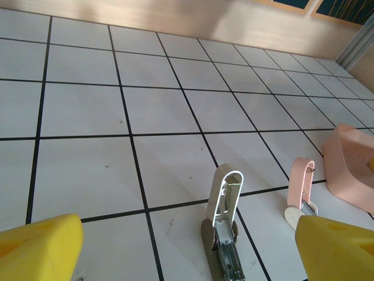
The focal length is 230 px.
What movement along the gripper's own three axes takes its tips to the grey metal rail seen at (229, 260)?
Right 3.6 centimeters, down 10.9 centimeters and forward 6.5 centimeters.

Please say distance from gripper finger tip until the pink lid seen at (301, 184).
19.1 centimeters.

